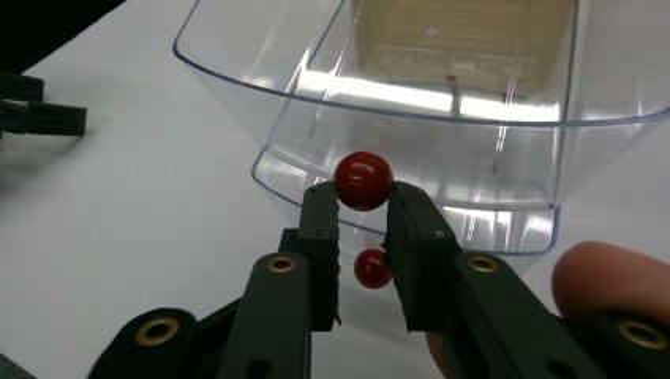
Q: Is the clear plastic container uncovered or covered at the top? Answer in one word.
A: Uncovered
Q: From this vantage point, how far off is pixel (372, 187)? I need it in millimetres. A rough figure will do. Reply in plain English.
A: Pixel (372, 187) sits about 109 millimetres away.
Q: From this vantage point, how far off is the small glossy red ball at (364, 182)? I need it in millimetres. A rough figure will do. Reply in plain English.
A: Roughly 108 millimetres from the viewpoint.
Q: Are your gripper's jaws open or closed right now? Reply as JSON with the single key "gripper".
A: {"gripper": "open"}
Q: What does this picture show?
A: Two dark gripper jaws are around glossy red balls in front of a clear plastic container on a white surface, with part of a person's hand at the right.
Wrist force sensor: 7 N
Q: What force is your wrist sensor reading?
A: The wrist force sensor reads 7 N.
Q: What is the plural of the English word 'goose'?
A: The plural of 'goose' is 'geese'.
